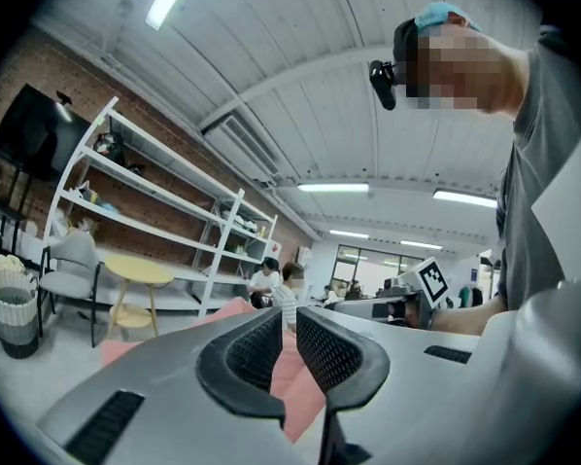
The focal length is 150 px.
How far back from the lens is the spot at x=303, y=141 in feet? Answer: Roughly 6.8 ft
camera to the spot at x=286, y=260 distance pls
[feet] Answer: Roughly 16.1 ft
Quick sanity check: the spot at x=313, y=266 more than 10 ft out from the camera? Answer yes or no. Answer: Yes
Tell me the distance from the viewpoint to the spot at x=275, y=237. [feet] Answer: Roughly 13.8 ft
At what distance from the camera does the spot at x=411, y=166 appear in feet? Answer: Roughly 5.8 ft
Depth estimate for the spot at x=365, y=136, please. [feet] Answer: Roughly 5.4 ft
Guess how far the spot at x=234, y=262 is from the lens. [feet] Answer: Roughly 9.8 ft
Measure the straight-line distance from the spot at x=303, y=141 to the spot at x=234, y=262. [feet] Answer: Roughly 8.6 ft
